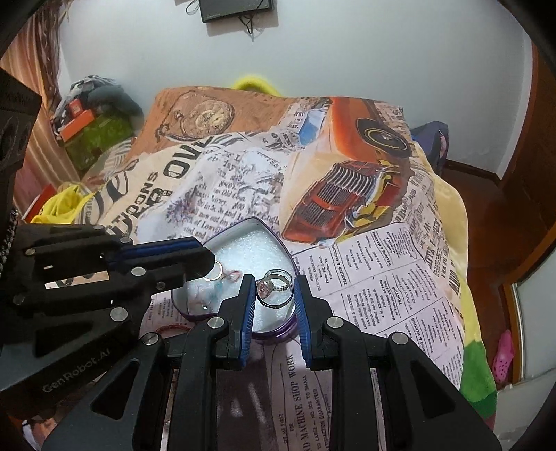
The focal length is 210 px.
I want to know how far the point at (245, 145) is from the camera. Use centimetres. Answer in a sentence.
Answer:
The camera is 27.9 cm from the point at (245, 145).
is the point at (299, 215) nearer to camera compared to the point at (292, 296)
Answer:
no
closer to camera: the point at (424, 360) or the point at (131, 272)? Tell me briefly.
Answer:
The point at (424, 360), I think.
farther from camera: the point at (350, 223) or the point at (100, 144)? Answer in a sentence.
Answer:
The point at (100, 144) is the farther one.
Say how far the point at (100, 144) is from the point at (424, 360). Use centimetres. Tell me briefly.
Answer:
About 171.8 cm apart.
